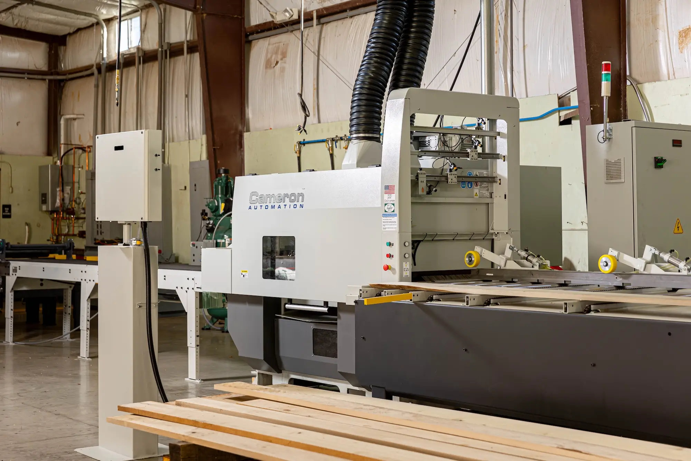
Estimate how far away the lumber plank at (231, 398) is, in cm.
306.2
